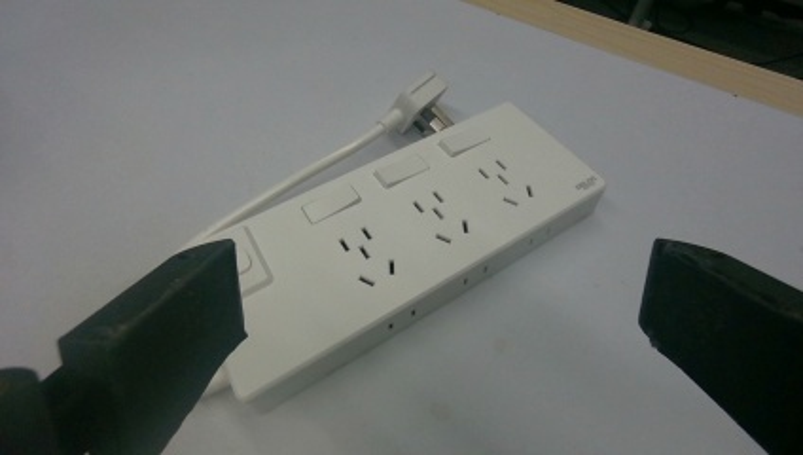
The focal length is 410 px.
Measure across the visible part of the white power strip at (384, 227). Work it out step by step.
Physical size ≈ 8.6 cm
Edge pixels: (352, 173), (433, 310)
Apparent size = √((433 − 352)² + (310 − 173)²) = 159 px
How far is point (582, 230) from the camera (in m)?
0.238
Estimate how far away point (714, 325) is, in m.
0.072
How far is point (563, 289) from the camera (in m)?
0.216
